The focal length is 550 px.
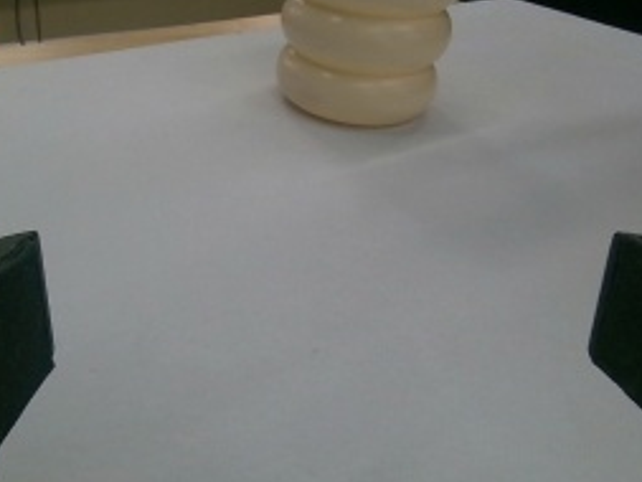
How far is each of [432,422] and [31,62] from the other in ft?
1.169

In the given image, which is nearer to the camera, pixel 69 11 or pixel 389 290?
pixel 389 290

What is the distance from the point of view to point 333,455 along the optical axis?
0.159 metres

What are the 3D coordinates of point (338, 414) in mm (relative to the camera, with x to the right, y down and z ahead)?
(5, 53, 171)

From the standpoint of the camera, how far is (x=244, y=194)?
263 millimetres

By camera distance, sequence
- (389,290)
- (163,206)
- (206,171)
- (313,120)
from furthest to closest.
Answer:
1. (313,120)
2. (206,171)
3. (163,206)
4. (389,290)

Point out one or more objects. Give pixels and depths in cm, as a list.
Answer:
- cup (376, 31): 30.5 cm

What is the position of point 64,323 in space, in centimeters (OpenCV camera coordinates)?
(-8.8, 2.8, 18.1)

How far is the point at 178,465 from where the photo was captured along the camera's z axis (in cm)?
14.8

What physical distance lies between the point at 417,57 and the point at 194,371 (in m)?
0.226

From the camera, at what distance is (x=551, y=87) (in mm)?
444

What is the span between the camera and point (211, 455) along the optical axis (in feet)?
0.501

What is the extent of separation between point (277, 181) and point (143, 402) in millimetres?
144

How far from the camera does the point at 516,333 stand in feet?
0.697

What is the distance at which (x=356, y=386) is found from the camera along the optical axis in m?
0.180

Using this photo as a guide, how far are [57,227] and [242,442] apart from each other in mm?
127

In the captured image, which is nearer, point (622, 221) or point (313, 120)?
point (622, 221)

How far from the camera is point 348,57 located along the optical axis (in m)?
0.312
